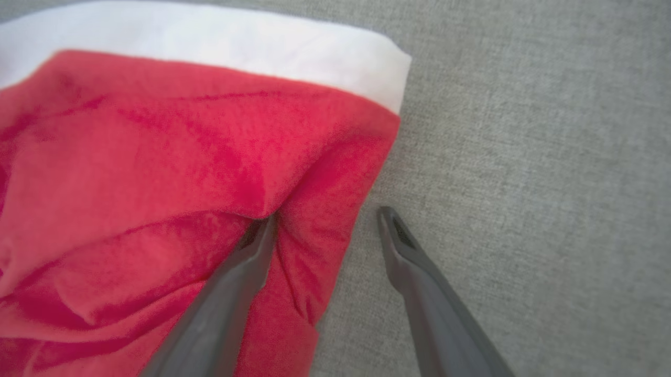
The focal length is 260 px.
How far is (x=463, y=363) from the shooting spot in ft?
0.180

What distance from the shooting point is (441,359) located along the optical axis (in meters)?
0.058

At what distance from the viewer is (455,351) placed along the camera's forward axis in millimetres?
57

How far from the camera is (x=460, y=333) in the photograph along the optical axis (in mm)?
60
